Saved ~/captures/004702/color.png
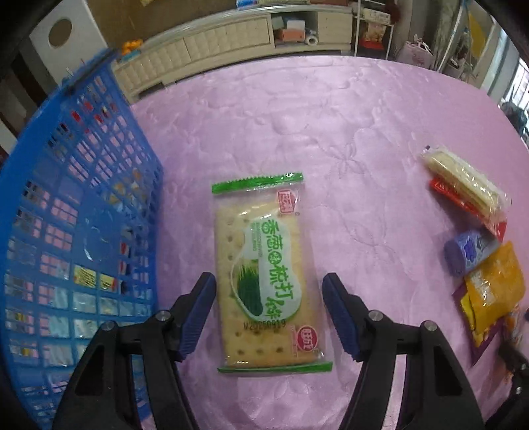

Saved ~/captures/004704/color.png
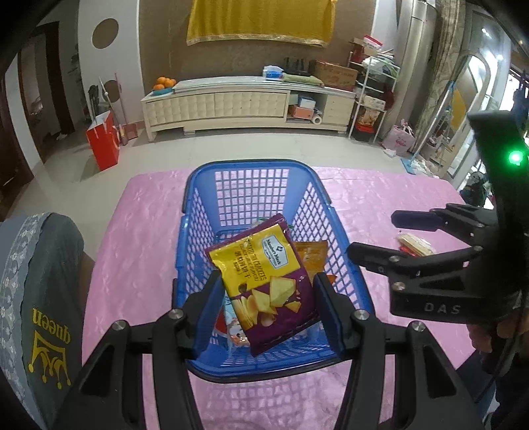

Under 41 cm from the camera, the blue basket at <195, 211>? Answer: Yes.
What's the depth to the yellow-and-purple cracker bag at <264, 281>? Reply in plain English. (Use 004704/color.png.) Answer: In camera coordinates, the yellow-and-purple cracker bag at <264, 281> has a depth of 11.1 cm.
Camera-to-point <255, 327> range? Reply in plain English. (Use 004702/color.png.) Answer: Point <255, 327> appears at a camera distance of 10.2 cm.
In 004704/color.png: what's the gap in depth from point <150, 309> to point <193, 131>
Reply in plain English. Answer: From the camera, point <193, 131> is more distant than point <150, 309> by 115.9 cm.
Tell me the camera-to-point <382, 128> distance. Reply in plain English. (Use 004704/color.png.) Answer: The distance between the lens and point <382, 128> is 156.1 cm.
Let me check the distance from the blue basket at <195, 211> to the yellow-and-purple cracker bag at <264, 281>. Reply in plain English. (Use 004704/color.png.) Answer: The straight-line distance between the blue basket at <195, 211> and the yellow-and-purple cracker bag at <264, 281> is 16.8 cm.
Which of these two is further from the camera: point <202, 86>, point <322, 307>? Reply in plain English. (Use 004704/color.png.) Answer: Between point <202, 86> and point <322, 307>, the more distant from the lens is point <202, 86>.
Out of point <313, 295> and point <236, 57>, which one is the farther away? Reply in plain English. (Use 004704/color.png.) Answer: Comparing how far point <313, 295> and point <236, 57> are from the camera, the farther is point <236, 57>.
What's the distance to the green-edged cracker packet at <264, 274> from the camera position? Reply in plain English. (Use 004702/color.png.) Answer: The green-edged cracker packet at <264, 274> is at a depth of 11.2 cm.
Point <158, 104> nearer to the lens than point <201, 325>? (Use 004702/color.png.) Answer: No.
